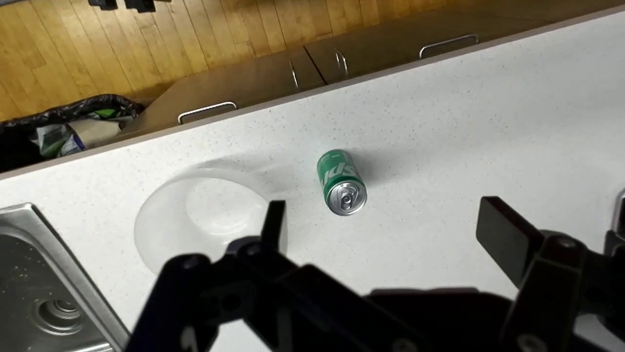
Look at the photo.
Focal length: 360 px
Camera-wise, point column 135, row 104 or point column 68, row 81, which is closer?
point column 135, row 104

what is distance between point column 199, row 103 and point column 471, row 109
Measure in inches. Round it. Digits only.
20

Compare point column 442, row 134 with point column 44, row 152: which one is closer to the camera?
point column 442, row 134

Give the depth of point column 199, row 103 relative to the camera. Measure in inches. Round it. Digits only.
29

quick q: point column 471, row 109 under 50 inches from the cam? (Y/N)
Y

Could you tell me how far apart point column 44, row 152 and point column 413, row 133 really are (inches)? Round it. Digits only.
37

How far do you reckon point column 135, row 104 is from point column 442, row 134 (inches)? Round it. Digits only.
28

